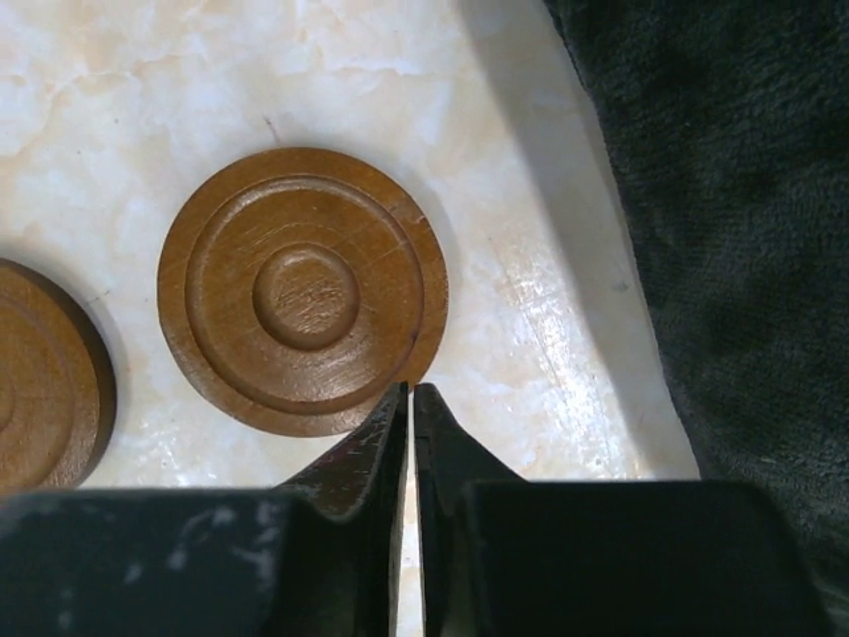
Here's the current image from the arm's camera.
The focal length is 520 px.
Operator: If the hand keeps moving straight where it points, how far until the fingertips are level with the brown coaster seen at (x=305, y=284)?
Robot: approximately 5.8 cm
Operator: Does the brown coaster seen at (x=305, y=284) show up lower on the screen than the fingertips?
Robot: no
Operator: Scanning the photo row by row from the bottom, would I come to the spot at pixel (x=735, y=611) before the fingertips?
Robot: yes
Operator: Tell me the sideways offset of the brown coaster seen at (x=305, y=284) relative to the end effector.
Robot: 4.1 cm left
